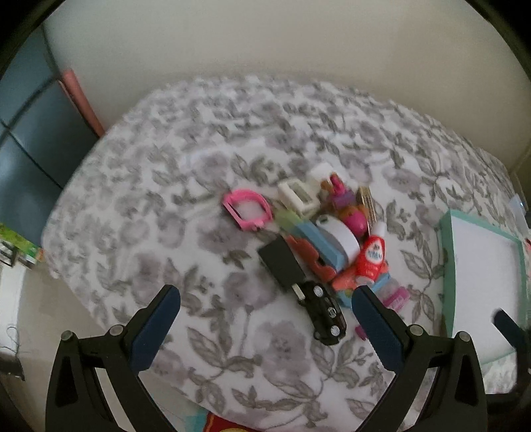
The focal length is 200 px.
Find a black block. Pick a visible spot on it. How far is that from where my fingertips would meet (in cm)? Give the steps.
Where the fingertips would meet: pixel (264, 281), depth ~ 13.1 cm
Black block: pixel (281, 264), depth ~ 21.5 cm
Forward = object depth - fingertip depth = 21.5 - 13.1 = 8.4 cm
Right of the fingertips ~ 1.8 cm
Down from the fingertips ~ 0.4 cm
Straight-line distance = sqrt(forward**2 + right**2 + down**2) = sqrt(8.4**2 + 1.8**2 + 0.4**2) = 8.6 cm
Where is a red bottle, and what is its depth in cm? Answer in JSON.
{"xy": [372, 258], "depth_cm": 19.6}
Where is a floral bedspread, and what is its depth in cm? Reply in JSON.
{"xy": [186, 173], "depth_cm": 38.5}
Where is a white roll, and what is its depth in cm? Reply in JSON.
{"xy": [342, 237], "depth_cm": 21.0}
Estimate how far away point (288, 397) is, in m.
0.171
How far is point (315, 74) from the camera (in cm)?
42.7
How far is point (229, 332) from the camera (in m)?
0.224
